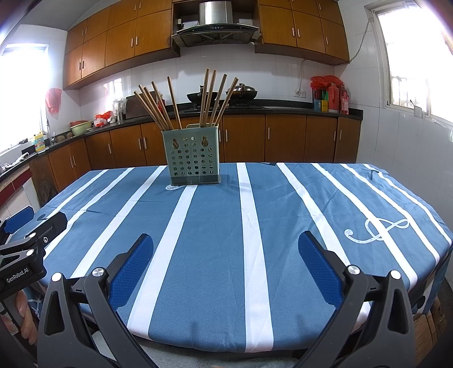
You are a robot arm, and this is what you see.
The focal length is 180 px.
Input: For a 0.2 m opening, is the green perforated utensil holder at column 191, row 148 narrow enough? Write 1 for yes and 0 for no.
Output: 1
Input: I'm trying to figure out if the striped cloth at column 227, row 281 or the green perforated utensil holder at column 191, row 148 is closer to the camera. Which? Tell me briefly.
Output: The striped cloth is closer.
